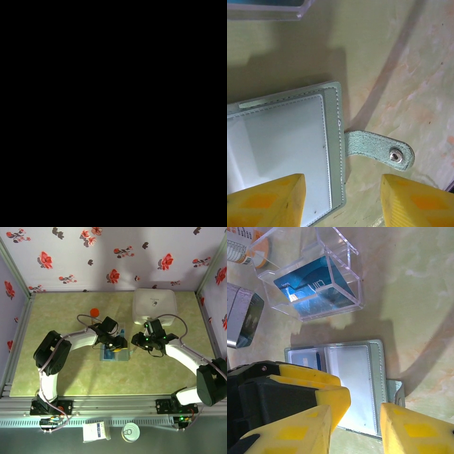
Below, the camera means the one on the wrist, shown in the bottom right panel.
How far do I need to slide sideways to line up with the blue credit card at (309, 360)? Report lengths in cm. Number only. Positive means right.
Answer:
-5.6
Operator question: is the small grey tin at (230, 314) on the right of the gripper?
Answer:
no
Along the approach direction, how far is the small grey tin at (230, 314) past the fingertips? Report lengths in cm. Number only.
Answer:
5.2
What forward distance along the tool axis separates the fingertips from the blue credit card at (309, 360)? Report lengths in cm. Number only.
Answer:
13.4
